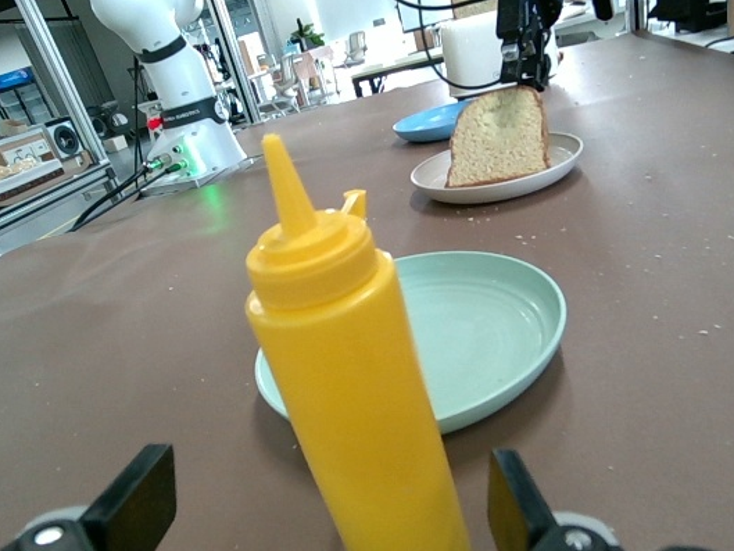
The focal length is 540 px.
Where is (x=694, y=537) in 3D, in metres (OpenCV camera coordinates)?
(0.124, 0.100, 0.203)

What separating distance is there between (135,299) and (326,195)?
0.302 m

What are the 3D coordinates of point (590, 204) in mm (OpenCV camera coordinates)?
(212, -67, 504)

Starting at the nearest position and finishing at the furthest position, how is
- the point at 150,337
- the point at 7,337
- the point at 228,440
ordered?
the point at 228,440
the point at 150,337
the point at 7,337

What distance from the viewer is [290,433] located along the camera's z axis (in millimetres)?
318

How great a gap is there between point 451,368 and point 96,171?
6.320 feet

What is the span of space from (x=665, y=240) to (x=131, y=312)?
1.623 ft

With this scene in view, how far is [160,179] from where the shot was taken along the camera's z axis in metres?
1.088

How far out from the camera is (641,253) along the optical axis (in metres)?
0.401

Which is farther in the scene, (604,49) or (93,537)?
(604,49)

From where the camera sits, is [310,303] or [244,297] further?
[244,297]

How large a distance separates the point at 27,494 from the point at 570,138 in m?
0.611

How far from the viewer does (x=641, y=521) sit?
21.4 cm

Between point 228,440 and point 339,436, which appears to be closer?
point 339,436

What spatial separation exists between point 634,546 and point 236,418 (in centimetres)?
23.3

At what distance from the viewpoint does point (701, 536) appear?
202 mm

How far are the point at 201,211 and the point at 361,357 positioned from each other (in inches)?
29.81

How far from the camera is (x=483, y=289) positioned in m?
0.389

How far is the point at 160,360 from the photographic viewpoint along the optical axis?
1.454 ft

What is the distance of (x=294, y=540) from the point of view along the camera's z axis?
0.818 ft

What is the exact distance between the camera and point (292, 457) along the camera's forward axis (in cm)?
30.0

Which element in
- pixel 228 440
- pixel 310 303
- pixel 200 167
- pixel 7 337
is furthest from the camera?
pixel 200 167

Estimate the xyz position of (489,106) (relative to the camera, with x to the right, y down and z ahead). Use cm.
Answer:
(13.8, -19.2, 60.2)
